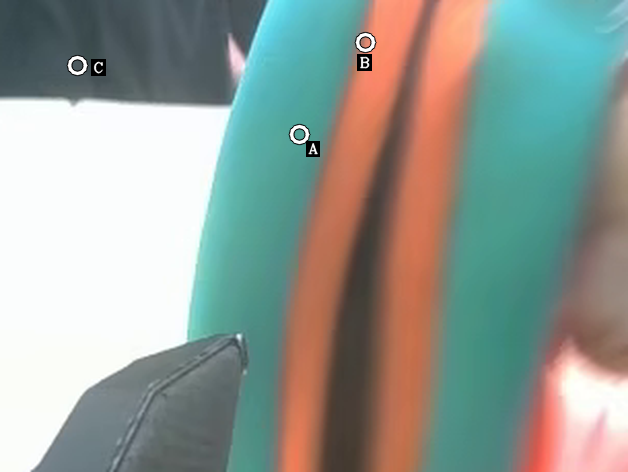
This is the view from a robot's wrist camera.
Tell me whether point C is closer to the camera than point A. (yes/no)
no
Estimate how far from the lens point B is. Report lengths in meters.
The distance between the lens and point B is 0.123 m.
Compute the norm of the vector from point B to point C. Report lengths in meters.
As the crow flies, point B to point C is 0.853 m.
